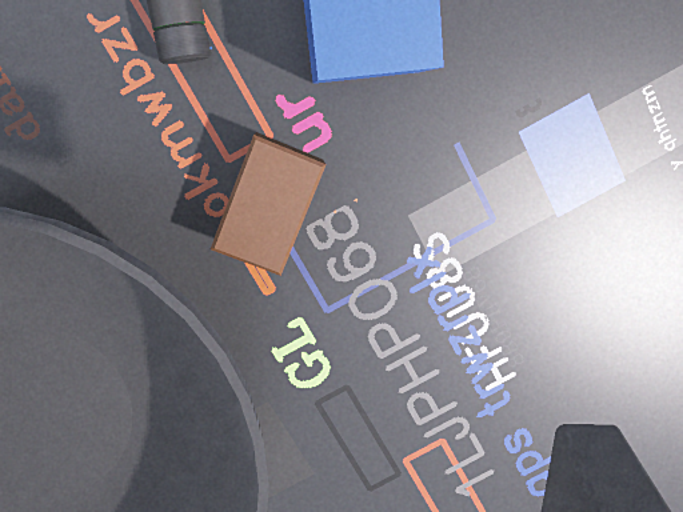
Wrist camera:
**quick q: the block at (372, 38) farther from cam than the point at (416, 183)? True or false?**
False

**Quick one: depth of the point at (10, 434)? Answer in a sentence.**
That's 23.5 centimetres.

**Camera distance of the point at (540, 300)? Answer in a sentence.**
The camera is 24.5 centimetres from the point at (540, 300).

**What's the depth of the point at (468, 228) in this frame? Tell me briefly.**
Close to 23.5 centimetres.

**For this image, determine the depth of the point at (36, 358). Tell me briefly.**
22.9 centimetres from the camera.

